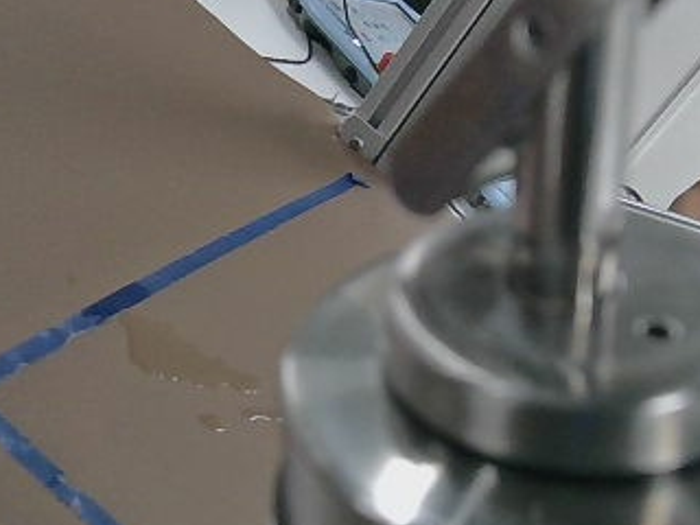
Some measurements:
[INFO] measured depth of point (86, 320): 44.1 centimeters.
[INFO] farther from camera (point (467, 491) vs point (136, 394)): Point (136, 394).
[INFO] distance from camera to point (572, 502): 14.0 centimeters.
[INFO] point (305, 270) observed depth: 56.4 centimeters.
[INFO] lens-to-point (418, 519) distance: 14.1 centimeters.
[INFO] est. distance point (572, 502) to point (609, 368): 2.0 centimeters.
